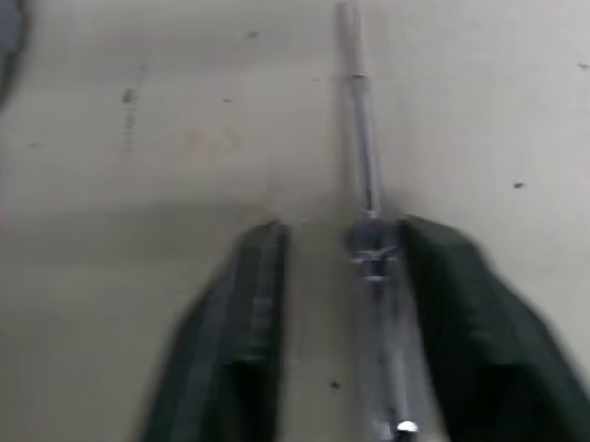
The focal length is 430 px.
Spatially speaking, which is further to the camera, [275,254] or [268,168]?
[268,168]

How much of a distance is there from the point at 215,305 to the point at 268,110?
0.204ft

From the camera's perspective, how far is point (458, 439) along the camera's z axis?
69mm

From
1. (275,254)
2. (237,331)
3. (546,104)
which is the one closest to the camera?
(237,331)

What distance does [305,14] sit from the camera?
118 mm

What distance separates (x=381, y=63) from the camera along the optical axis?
11.2 cm

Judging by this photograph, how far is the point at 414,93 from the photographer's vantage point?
0.109 m

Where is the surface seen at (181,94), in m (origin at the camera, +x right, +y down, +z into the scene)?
(-0.031, -0.035, 0.117)

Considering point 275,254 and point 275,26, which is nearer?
point 275,254

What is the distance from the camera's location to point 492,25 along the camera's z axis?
4.44 inches

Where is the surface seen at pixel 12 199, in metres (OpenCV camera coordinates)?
(-0.074, -0.006, 0.112)

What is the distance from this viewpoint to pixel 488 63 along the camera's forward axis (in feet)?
0.361

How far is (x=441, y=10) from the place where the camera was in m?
0.115

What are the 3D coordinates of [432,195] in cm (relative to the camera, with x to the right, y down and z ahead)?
(3.3, -0.6, 10.2)

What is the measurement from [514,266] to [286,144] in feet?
0.204

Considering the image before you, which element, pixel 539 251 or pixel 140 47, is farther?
pixel 140 47

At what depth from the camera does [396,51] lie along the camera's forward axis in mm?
112

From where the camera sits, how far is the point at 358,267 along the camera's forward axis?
0.323 ft

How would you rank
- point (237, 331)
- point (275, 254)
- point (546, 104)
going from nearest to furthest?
point (237, 331), point (275, 254), point (546, 104)

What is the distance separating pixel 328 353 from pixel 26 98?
10.8cm

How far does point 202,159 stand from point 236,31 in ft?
0.131
